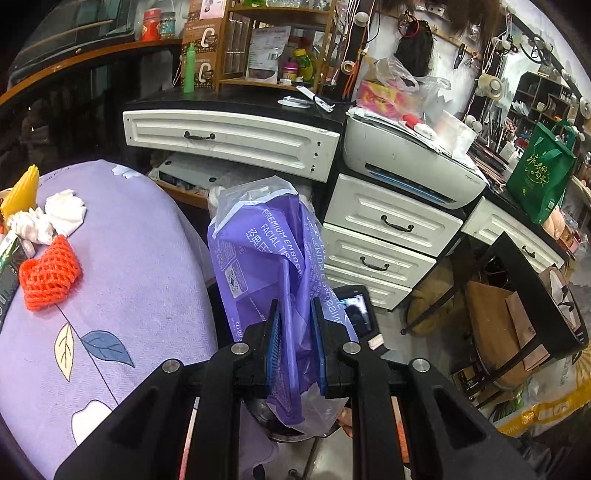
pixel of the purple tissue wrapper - (258,258)
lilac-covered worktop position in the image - (140,258)
